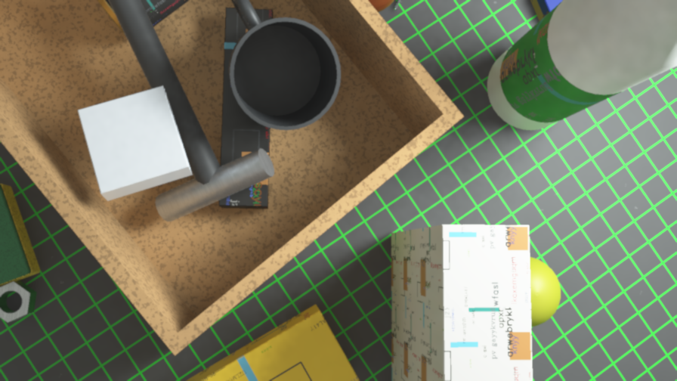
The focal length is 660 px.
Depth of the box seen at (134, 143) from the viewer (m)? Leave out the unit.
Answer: 0.538
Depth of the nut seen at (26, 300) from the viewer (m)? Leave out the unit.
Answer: 0.604
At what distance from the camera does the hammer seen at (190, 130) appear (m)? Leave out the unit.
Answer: 0.580
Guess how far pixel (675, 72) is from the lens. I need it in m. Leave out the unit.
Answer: 0.696
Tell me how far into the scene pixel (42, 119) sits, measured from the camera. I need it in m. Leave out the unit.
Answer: 0.634
